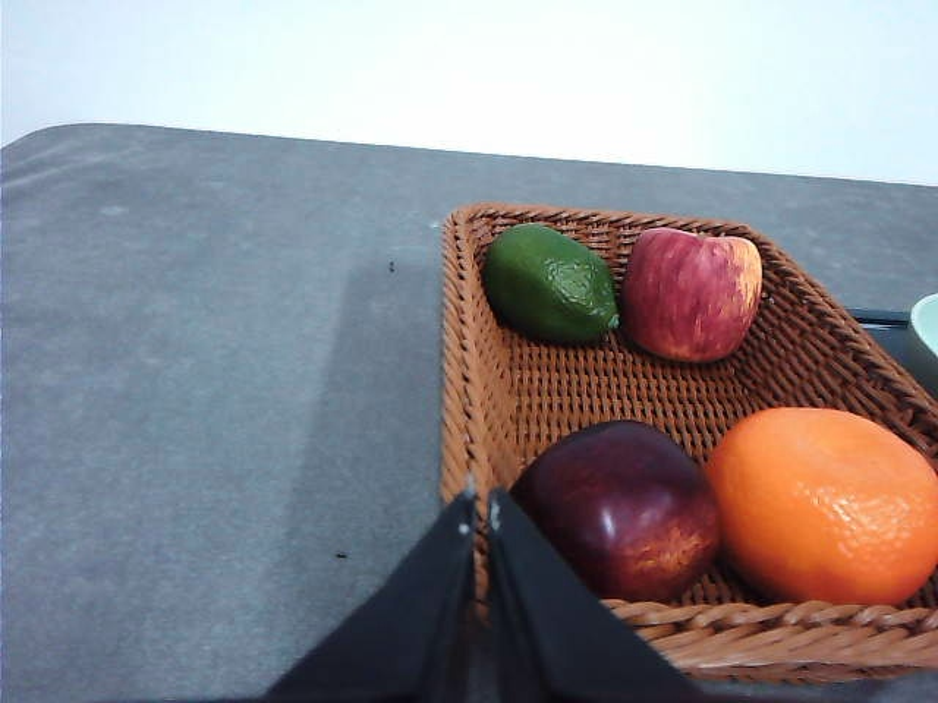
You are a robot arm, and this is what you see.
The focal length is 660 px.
Estimate the camera's range to the red apple.
=> roughly 33.2 centimeters
How far is the brown wicker basket from me, looking through this camera?
=> roughly 25.8 centimeters
How much is the width of the green lime-like fruit near (553, 283)?
=> roughly 5.8 centimeters
Is it the green lime-like fruit near (553, 283) or the dark red fruit near (623, 507) that's closer to the camera?
=> the dark red fruit
Work out how far the green lime-like fruit near (553, 283) is from the brown wicker basket near (484, 381).
=> roughly 10.5 centimeters
Sanity check: how long is the green lime-like fruit near (553, 283) really?
=> roughly 8.4 centimeters
